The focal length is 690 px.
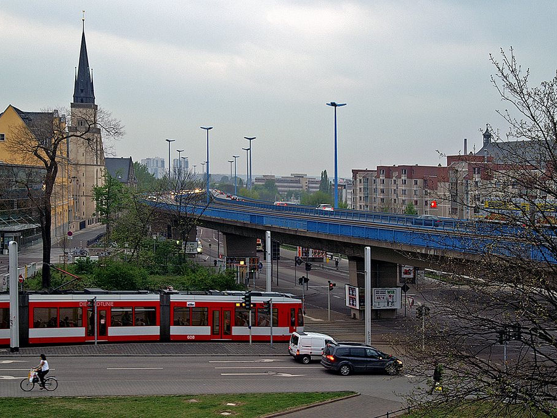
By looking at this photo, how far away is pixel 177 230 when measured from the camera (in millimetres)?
72365

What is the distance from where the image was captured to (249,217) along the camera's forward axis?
59.5 meters

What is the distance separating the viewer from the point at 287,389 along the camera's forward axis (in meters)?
25.1

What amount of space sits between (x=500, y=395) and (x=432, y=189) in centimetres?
493

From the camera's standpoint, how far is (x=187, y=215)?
224 feet

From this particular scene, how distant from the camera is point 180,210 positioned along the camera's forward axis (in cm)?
7032

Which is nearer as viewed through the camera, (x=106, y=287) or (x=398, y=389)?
(x=398, y=389)

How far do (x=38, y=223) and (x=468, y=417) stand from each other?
70666 mm

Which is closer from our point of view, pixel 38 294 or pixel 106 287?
pixel 38 294

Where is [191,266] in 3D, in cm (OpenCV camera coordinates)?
(-728, 484, 5755)

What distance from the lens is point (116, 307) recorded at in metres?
32.8

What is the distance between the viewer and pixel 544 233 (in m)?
13.6

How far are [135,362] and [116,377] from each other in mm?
3476

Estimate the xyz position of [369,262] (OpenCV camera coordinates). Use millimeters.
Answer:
(4697, 2757, 35600)

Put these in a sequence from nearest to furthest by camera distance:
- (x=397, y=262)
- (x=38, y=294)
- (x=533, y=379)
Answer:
(x=533, y=379) < (x=38, y=294) < (x=397, y=262)

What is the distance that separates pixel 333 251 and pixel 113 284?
14973 millimetres

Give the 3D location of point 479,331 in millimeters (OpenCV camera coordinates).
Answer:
(3996, 2443, 13722)

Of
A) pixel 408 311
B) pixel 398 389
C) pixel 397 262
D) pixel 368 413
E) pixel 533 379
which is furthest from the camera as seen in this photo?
pixel 408 311

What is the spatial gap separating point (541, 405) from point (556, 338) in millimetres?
1748

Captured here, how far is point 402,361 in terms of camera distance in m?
29.3

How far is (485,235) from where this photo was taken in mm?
13992

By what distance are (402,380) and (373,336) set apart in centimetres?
1163

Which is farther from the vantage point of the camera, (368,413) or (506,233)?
(368,413)
